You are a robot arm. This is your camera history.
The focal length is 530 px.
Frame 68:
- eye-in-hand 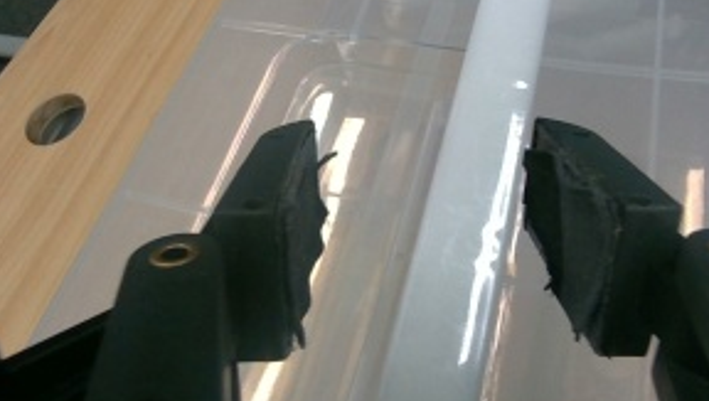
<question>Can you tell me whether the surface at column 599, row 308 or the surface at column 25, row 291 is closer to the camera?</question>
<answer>The surface at column 599, row 308</answer>
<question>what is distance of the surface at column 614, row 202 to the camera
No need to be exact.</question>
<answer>~3 inches</answer>
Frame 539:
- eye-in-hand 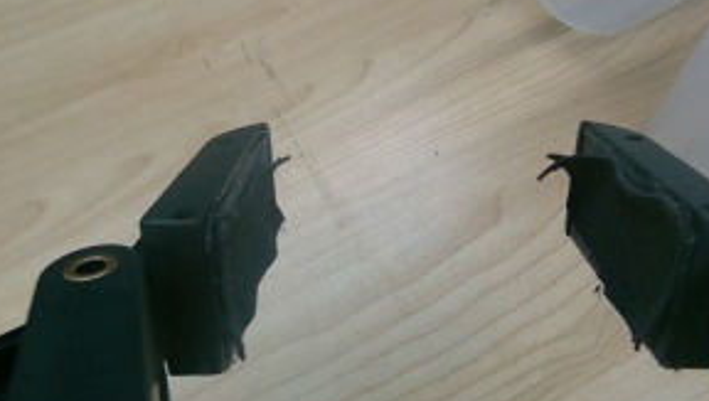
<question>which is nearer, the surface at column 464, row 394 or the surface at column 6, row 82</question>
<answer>The surface at column 464, row 394</answer>
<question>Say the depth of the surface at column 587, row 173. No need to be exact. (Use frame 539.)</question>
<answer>~4 inches</answer>
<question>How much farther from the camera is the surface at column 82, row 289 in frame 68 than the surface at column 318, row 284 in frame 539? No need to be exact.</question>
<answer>4 inches</answer>
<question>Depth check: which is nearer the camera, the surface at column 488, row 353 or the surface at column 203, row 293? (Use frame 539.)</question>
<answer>The surface at column 203, row 293</answer>
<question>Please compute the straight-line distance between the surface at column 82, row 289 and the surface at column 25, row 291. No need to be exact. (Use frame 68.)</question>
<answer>~2 inches</answer>
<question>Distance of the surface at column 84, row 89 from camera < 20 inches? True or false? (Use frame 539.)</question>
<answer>True</answer>
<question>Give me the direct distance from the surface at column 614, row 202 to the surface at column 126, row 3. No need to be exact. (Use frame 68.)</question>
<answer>~19 inches</answer>
